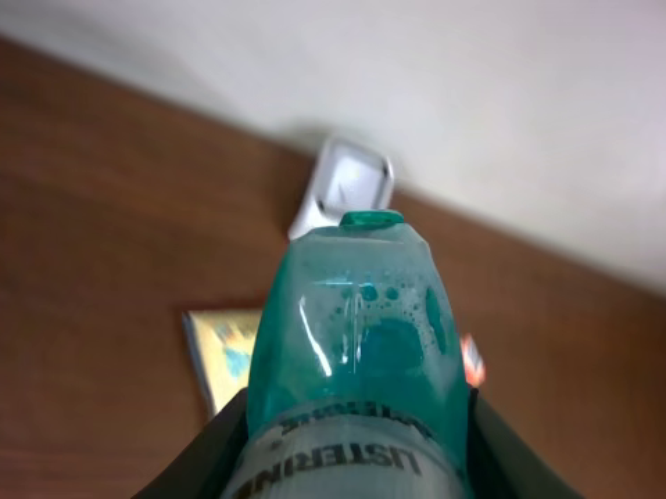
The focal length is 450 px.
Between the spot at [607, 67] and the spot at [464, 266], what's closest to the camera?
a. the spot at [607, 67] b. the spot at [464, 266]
a
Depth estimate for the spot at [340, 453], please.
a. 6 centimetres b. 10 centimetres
a
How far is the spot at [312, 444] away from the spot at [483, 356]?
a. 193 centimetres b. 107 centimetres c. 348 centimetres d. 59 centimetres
d
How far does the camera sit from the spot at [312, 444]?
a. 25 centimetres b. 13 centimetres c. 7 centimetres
c
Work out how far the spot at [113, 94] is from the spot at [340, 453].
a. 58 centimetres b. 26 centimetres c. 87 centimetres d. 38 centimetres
a
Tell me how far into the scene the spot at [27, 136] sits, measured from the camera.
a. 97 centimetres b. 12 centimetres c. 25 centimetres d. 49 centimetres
d
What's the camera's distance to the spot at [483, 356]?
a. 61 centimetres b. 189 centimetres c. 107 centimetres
a
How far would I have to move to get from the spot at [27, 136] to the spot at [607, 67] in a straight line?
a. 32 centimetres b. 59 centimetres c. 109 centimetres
b
